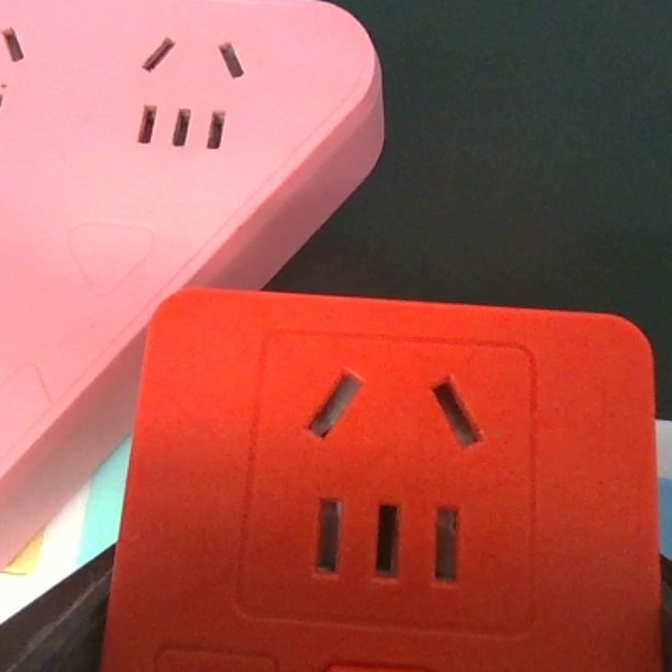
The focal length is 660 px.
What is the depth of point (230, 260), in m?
0.117
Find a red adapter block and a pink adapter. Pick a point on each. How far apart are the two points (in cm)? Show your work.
Red adapter block: at (389, 530), depth ≈ 7.8 cm
Pink adapter: at (54, 156), depth ≈ 11.5 cm
Offset across the image ≈ 7.9 cm
Depth offset = 11.5 - 7.8 = 3.7 cm
Total distance = sqrt(offset across the image^2 + depth offset^2) = sqrt(7.9^2 + 3.7^2) = 8.7 cm
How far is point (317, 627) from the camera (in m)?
0.074
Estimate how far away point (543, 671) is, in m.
0.073
